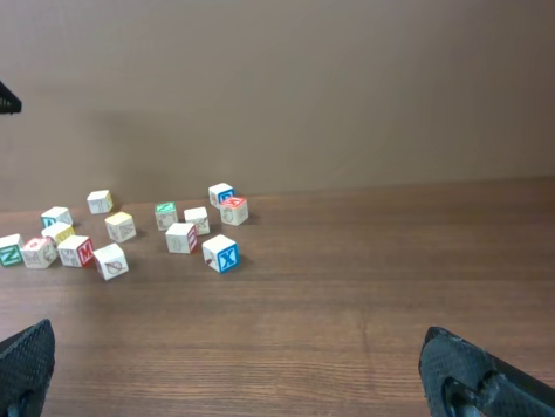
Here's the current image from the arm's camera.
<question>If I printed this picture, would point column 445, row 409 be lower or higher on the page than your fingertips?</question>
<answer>Lower</answer>
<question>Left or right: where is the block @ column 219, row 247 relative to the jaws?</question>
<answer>left</answer>
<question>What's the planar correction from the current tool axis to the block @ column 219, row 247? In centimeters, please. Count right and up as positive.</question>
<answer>-2.3, -16.0</answer>
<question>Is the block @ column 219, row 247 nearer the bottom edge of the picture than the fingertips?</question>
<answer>No</answer>
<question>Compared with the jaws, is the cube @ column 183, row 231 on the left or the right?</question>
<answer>left</answer>
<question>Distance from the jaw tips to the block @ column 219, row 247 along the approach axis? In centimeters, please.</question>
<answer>31.4</answer>
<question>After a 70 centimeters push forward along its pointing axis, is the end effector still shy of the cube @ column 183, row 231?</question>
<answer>No</answer>
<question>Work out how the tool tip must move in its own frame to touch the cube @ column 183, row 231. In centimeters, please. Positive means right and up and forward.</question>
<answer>-7.4, -16.6, 36.5</answer>
